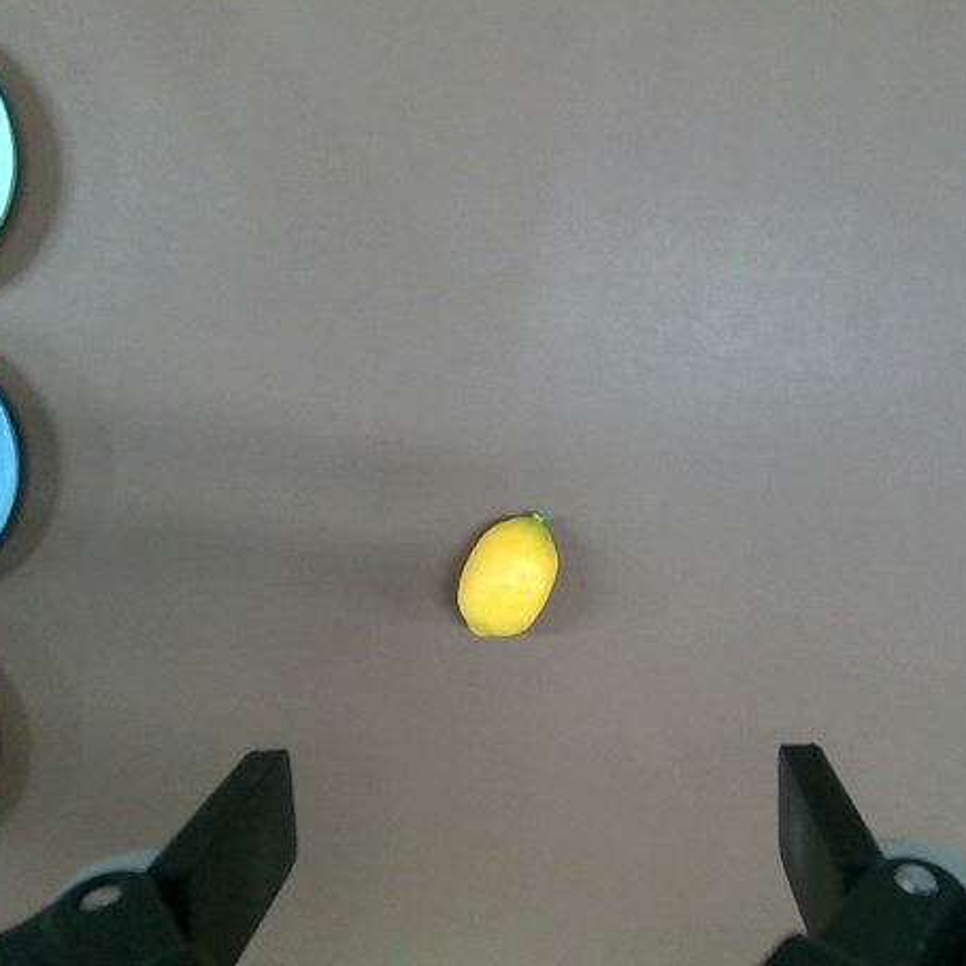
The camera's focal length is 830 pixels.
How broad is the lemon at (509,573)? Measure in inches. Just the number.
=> 2.5
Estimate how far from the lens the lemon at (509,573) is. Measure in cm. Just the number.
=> 53.3
